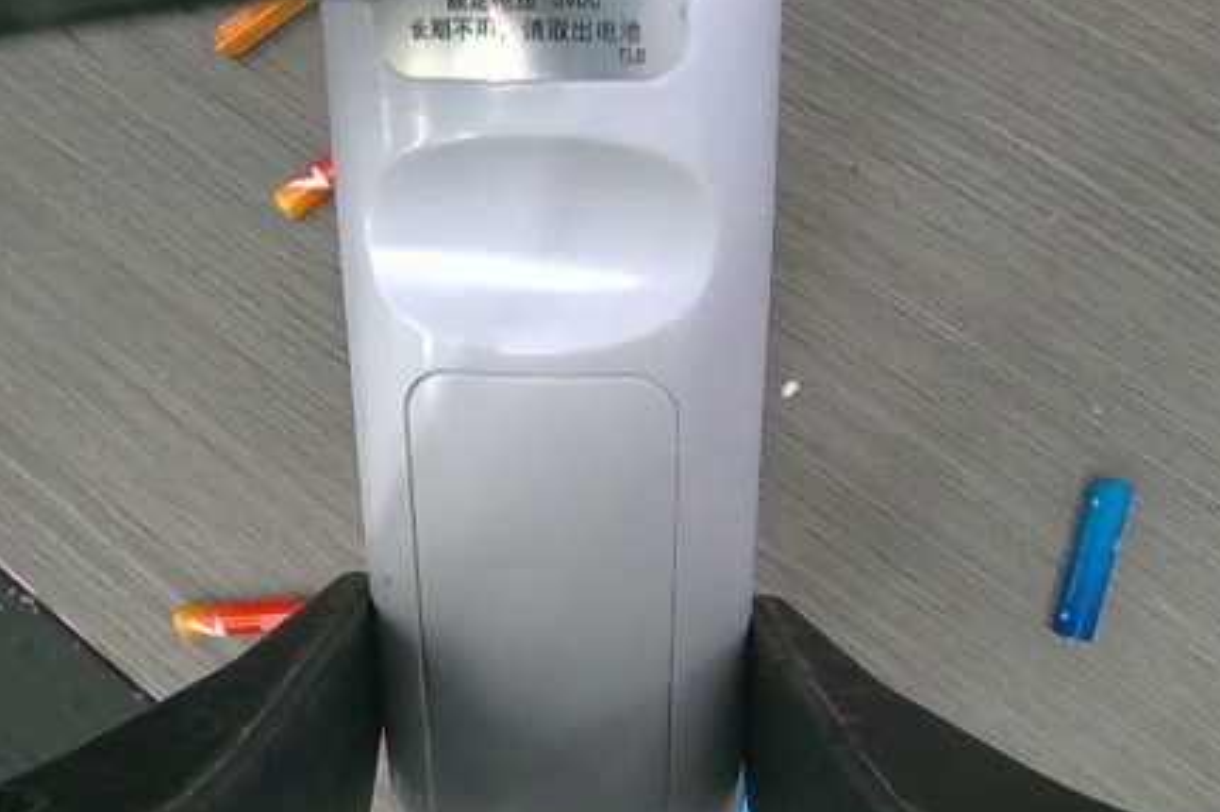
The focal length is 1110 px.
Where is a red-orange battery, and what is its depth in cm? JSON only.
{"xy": [242, 618], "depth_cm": 32.9}
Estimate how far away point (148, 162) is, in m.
0.35
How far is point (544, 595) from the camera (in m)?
0.12
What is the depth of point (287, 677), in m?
0.11
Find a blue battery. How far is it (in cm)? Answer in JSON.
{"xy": [1108, 499], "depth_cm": 28.7}
